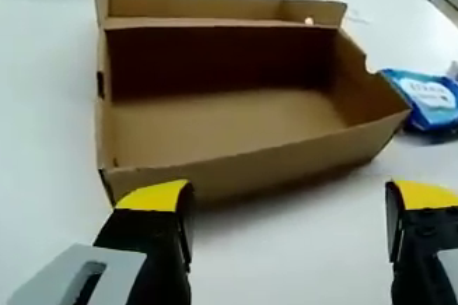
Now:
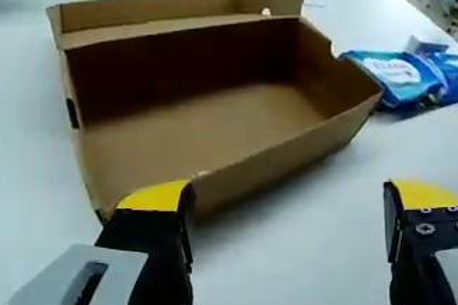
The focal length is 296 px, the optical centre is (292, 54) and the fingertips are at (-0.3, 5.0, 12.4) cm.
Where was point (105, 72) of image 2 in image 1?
[142, 55]
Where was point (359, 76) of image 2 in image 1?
[389, 92]
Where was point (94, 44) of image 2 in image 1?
[135, 28]
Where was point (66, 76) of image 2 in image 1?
[103, 52]
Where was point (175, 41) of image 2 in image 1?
[214, 36]
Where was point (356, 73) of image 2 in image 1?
[386, 89]
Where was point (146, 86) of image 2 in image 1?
[179, 73]
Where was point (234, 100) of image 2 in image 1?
[264, 99]
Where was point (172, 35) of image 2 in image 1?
[212, 30]
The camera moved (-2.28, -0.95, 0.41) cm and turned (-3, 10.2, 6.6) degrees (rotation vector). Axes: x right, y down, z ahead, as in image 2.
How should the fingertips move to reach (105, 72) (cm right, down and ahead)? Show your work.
In image 1: (142, 55)
Lens distortion: too large to triangulate
Depth ~ 24.1 cm
Right of the camera ~ -17.8 cm
Down from the camera ~ 1.6 cm
From the fingertips = (right, down, depth) - fingertips = (-17.8, 1.6, 24.1) - (-0.3, 5.0, 12.4) = (-17.5, -3.4, 11.7) cm
Would closing now pinch that exact spot? no
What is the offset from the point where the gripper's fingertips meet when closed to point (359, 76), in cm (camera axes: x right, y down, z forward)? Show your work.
In image 1: (389, 92)
Lens distortion: too large to triangulate
Depth ~ 33.3 cm
Right of the camera = (x - centre x) * depth / focal length = (359 - 292) * 33.3 / 296 = 7.5 cm
Down from the camera = (y - centre y) * depth / focal length = (76 - 54) * 33.3 / 296 = 2.5 cm
From the fingertips = (right, down, depth) - fingertips = (7.5, 2.5, 33.3) - (-0.3, 5.0, 12.4) = (7.8, -2.5, 20.9) cm
Would closing now pinch that exact spot? no
